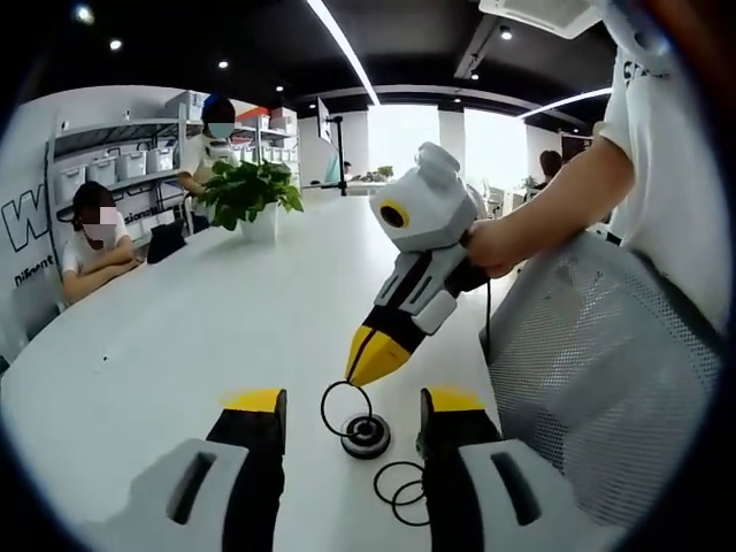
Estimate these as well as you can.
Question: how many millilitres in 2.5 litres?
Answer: 2.5 litres is 2500 millilitres.

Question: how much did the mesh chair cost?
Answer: Can't tell, nothing in the photo shows the chair's price.

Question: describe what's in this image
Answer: A fisheye view over a white table in an office, where someone holds a handheld gripper with yellow tips that has a thin black ring at its end, with two gripper jaws in the foreground, a potted plant on the table and people sitting and standing around.

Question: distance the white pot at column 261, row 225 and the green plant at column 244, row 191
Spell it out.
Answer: Fourteen centimetres

